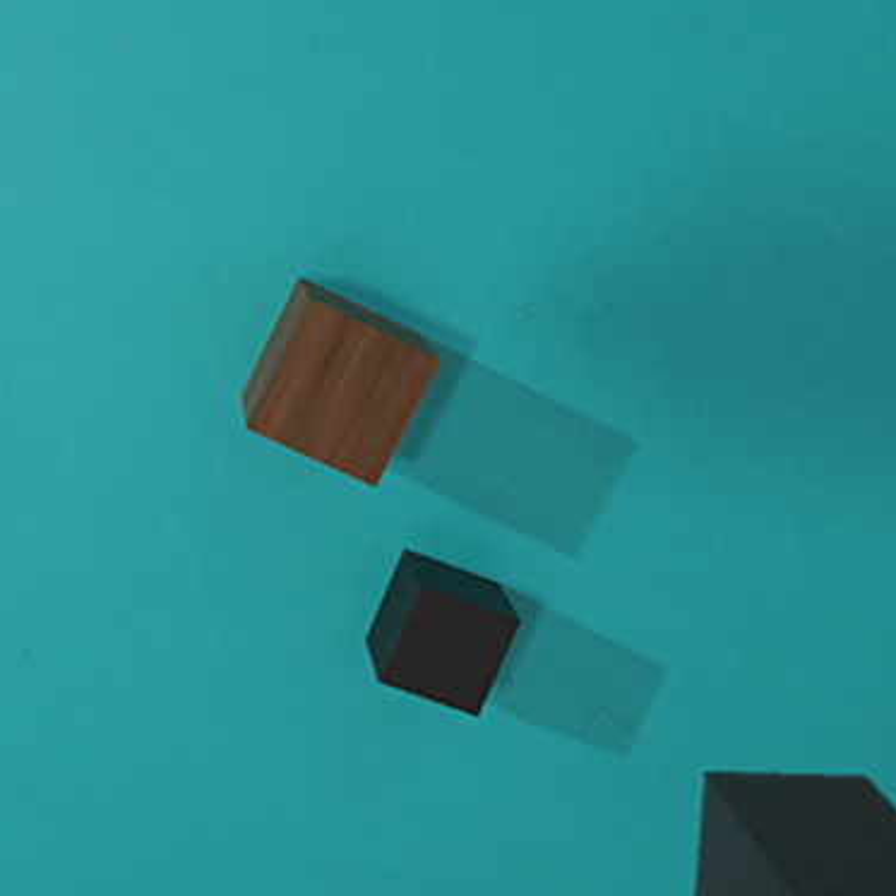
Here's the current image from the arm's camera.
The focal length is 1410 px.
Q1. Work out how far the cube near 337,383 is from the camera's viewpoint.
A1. 41.2 centimetres.

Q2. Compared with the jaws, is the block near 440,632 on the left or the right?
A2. Right.

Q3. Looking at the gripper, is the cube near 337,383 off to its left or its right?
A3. Right.

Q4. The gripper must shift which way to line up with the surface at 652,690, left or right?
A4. Right.

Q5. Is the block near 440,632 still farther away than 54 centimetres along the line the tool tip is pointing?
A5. Nope.

